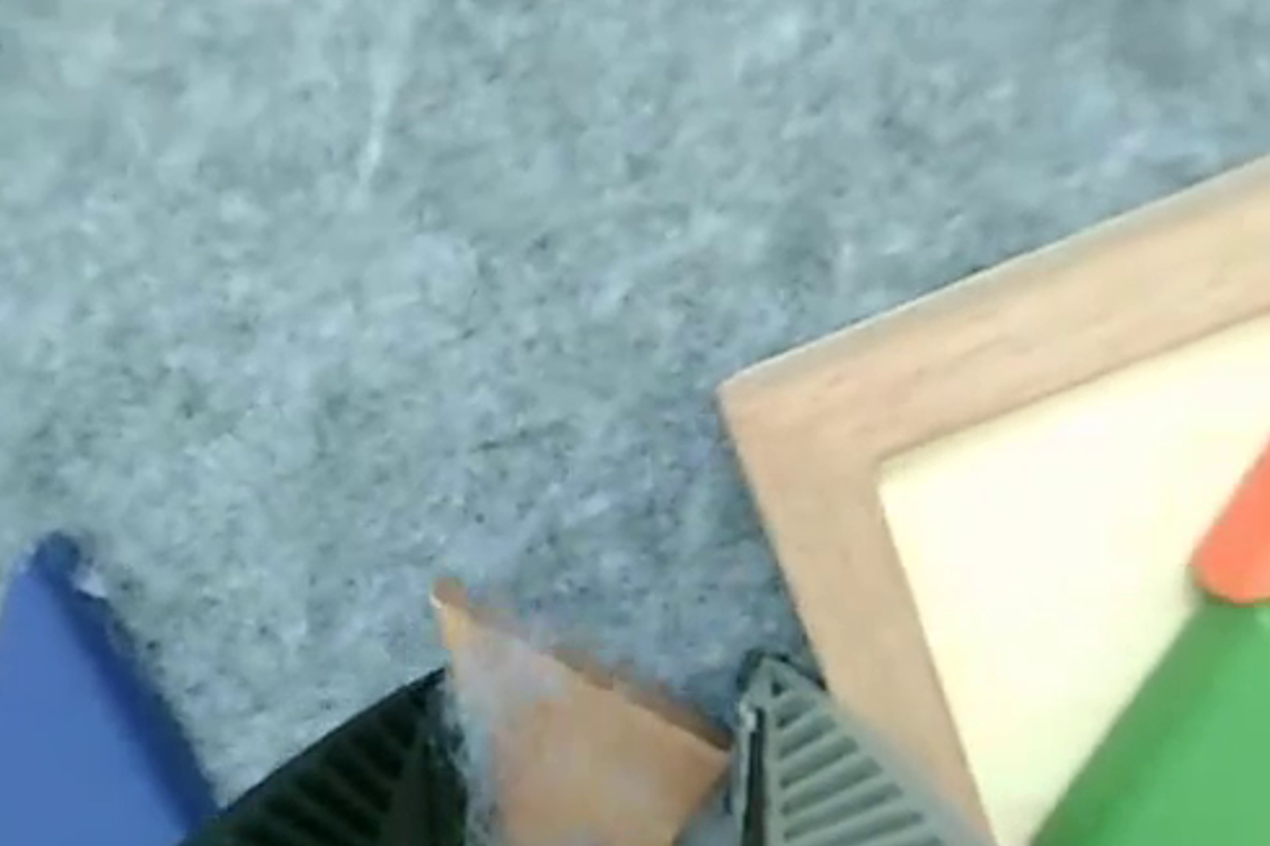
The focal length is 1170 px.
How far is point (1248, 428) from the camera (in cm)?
10.3
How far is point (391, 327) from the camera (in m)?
0.104
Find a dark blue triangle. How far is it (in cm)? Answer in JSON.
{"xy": [53, 772], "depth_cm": 11.5}
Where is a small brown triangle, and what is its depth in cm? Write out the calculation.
Pixel: (570, 787)
Opposite edges: (484, 782), (702, 724)
Apparent span = √((702 - 484)² + (782 - 724)²) = 226 px
Actual span ≈ 2.2 cm
Distance = focal length × actual span / apparent span = 1170 × 2.2 / 226 = 11.4 cm
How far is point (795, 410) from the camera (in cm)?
10.1
